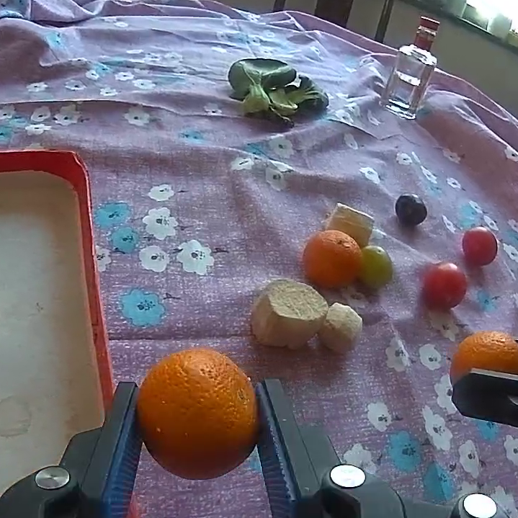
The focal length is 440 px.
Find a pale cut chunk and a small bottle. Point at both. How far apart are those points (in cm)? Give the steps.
Pale cut chunk: at (290, 310), depth ≈ 21.7 cm
Small bottle: at (406, 88), depth ≈ 49.4 cm
Offset in the image plane ≈ 34.7 cm
Depth offset = 49.4 - 21.7 = 27.7 cm
Distance = √(offset in the image plane² + depth offset²) = √(34.7² + 27.7²) = 44.4 cm
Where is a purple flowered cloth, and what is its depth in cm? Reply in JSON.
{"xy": [210, 199], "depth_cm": 30.9}
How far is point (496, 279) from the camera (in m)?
0.31
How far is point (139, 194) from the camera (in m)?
0.30
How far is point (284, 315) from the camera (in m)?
0.21
